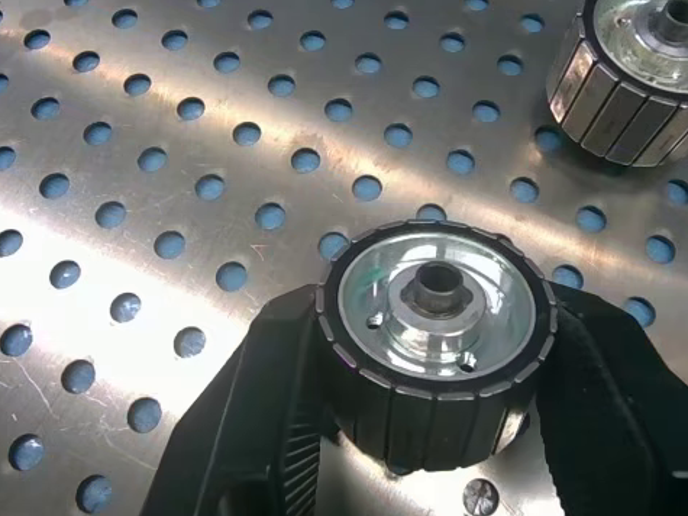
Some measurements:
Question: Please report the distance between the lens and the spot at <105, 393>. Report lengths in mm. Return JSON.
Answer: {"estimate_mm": 112}

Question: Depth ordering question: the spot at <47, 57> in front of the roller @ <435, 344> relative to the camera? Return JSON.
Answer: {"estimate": false}

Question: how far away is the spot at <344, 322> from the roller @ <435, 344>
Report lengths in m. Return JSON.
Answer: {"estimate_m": 0.013}

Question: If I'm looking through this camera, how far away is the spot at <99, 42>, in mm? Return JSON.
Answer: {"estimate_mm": 147}

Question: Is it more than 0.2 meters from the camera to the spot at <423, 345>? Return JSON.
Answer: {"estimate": false}

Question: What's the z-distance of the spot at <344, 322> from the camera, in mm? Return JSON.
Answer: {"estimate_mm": 84}

